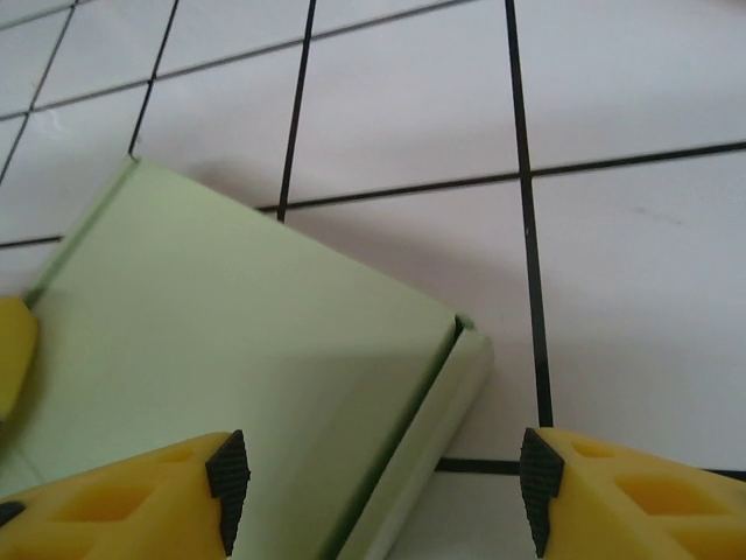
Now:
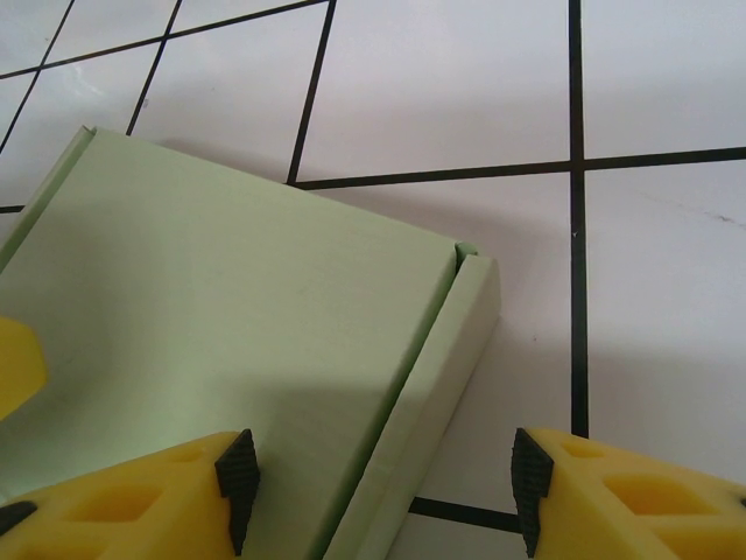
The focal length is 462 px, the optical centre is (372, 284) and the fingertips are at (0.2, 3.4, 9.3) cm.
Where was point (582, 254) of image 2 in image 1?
[534, 249]
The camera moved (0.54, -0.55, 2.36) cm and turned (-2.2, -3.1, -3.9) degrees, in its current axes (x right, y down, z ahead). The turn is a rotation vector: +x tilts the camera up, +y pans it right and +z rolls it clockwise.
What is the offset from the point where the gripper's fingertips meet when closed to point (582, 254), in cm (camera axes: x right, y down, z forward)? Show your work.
Match in image 1: (534, 249)
Lens distortion: small
With the camera's turn undone = (534, 249) rotated by (2.2, 3.1, 3.9) degrees = (566, 242)
Disparity in x = 566 − 582 = -16 px
Pixels from centre = 566 − 372 = 194 px
Depth = (focal length × move right − pixels from centre × move ahead) ÷ disparity = (462 × 0.54 − 194 × 2.36) ÷ (-16) = (249.48 − 457.84) ÷ (-16) = -208.36 ÷ (-16) = 13.0 cm
Right of the camera = (x − centre x) × depth ÷ focal length = (582 − 372) × 13.0 ÷ 462 = 5.9 cm
Down from the camera = (y − centre y) × depth ÷ focal length = (254 − 284) × 13.0 ÷ 462 = -0.8 cm
Offset = (right, down, depth) − fingertips = (5.9, -0.8, 13.0) − (0.2, 3.4, 9.3) = (5.7, -4.2, 3.7) cm
Between the fingers? no
